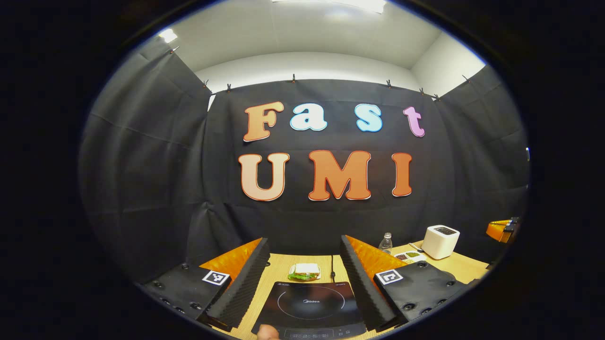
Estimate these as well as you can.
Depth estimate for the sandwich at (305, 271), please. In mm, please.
about 512 millimetres

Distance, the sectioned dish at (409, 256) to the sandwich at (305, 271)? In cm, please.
about 55.3 centimetres

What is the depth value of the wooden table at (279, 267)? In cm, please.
about 59.6 centimetres

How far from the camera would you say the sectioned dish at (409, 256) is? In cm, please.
about 52.2 centimetres

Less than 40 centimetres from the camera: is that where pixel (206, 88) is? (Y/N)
N

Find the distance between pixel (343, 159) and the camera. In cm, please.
about 84.2 centimetres

